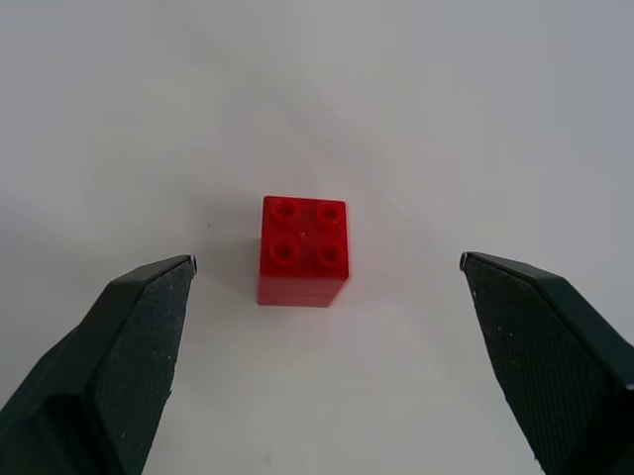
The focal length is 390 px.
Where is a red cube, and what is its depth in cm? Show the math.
Location: (303, 250)
Edges: (259, 249), (349, 256)
Size in the image = √((349 - 259)² + (256 - 249)²) = 90 px
True size ≈ 2.9 cm
Distance from the camera = focal length · true size / size in the image = 390 · 2.9 / 90 = 12.6 cm
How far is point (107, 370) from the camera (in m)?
0.059
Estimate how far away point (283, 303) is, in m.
0.150
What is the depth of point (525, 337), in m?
0.075
